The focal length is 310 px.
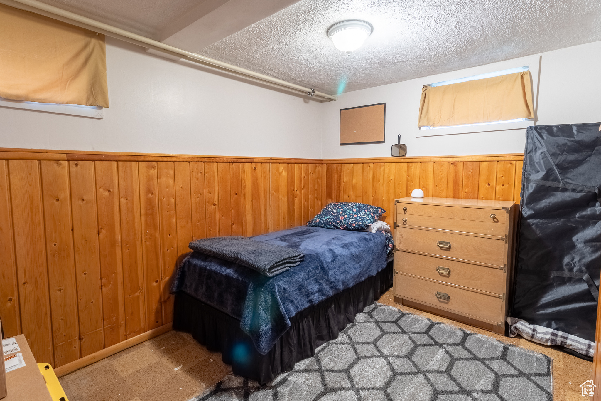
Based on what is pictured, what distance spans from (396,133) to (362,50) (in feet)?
3.58

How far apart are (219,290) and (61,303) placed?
0.91 meters

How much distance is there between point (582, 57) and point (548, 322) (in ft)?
6.21

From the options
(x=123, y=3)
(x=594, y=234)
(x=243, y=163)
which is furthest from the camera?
(x=243, y=163)

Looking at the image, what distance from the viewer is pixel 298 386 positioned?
1.73 m

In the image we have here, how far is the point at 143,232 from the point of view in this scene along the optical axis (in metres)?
2.18

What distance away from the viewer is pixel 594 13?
5.87 ft

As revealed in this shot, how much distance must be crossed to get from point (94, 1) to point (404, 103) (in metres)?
2.57

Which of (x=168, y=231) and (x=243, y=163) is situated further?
(x=243, y=163)

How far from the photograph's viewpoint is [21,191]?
1.69m

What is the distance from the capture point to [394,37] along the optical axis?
82.7 inches

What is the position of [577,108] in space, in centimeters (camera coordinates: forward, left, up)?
(229, -202, 67)

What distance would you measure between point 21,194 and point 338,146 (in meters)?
2.84

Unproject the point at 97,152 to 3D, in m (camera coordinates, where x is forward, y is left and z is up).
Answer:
(1.96, 1.27, 0.30)

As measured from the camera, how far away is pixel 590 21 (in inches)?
74.4

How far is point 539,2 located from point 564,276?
5.64ft

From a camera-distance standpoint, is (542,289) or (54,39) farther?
(542,289)

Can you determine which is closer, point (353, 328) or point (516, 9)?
point (516, 9)

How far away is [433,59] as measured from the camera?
2.52 metres

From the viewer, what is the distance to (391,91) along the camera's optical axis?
3.19 m

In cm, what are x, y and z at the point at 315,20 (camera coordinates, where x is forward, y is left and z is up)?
(187, -9, 107)

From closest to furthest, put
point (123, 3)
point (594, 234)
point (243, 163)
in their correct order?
point (123, 3)
point (594, 234)
point (243, 163)

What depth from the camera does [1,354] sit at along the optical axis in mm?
938
